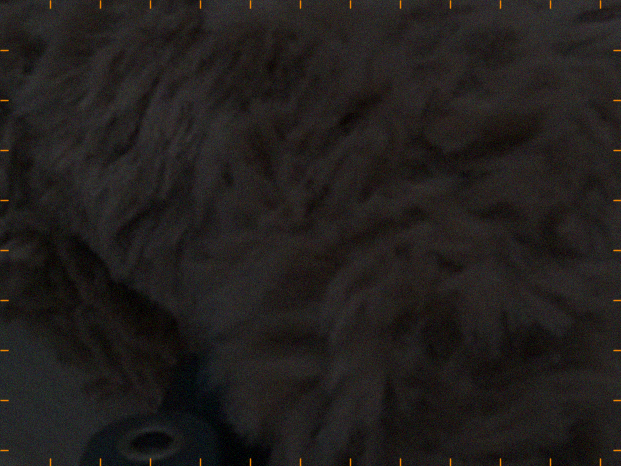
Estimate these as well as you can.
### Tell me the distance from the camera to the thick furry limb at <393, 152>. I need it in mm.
74 mm.

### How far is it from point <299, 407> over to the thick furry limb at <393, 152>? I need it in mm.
24 mm.

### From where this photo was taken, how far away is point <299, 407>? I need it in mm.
68 mm.

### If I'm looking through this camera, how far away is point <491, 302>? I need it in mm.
67 mm.

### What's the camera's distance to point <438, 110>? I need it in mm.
75 mm.

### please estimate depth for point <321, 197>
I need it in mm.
74 mm.

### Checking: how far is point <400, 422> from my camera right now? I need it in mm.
68 mm.

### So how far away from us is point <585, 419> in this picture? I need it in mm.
67 mm.

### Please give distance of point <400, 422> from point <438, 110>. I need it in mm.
28 mm.

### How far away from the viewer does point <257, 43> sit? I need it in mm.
83 mm.

